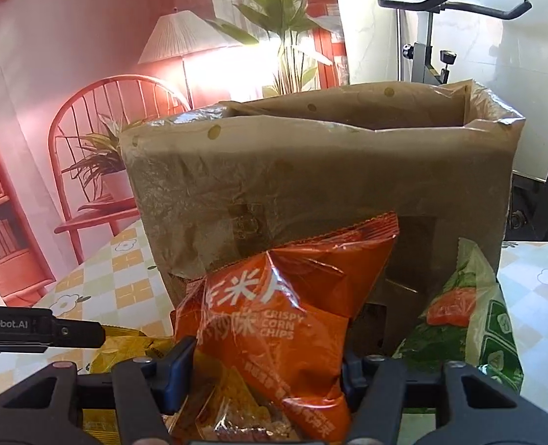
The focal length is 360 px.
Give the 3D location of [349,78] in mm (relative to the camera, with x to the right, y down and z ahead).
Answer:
(240, -461, 1084)

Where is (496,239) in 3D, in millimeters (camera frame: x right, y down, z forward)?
(132, 8, 187)

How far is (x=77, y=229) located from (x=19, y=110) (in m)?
0.38

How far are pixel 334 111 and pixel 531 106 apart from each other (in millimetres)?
1055

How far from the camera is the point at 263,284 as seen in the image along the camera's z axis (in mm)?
114

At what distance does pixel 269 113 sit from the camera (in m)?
0.42

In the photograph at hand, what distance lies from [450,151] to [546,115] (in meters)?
1.17

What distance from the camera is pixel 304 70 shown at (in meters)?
1.01

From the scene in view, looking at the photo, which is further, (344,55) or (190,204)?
(344,55)

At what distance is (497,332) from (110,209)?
980mm

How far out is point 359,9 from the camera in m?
1.32

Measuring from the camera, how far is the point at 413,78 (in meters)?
1.14

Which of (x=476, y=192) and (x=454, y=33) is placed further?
(x=454, y=33)

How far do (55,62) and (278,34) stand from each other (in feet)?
1.99

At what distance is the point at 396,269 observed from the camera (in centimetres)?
22.3

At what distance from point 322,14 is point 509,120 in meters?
0.98

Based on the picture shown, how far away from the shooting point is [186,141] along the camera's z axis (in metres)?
0.25

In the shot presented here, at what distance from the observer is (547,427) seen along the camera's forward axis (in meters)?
0.05

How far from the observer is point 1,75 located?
0.68 m

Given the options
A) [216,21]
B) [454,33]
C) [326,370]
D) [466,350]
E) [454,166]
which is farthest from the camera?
[454,33]

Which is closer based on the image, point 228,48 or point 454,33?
point 228,48

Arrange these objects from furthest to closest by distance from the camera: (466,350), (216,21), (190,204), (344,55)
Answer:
(344,55) > (216,21) > (190,204) > (466,350)

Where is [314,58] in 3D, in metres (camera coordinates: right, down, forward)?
(0.124, -0.492, 1.013)
